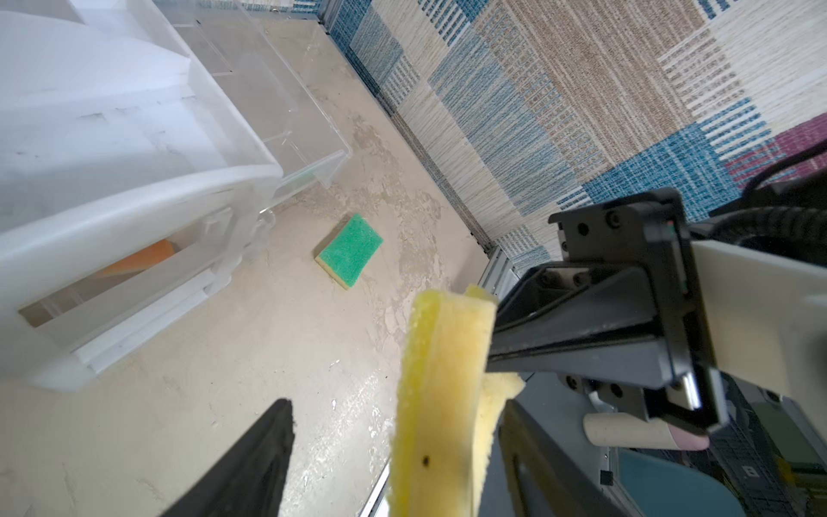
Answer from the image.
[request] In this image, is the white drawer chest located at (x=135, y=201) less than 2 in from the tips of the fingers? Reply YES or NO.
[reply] NO
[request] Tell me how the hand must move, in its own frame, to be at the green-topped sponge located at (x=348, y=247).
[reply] 3.3 in to the left; 4.8 in down; 14.4 in forward
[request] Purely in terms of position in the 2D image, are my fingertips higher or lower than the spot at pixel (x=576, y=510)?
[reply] higher
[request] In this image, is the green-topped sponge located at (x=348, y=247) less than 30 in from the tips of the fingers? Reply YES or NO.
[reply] YES
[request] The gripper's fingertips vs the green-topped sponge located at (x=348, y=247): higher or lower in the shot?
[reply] lower
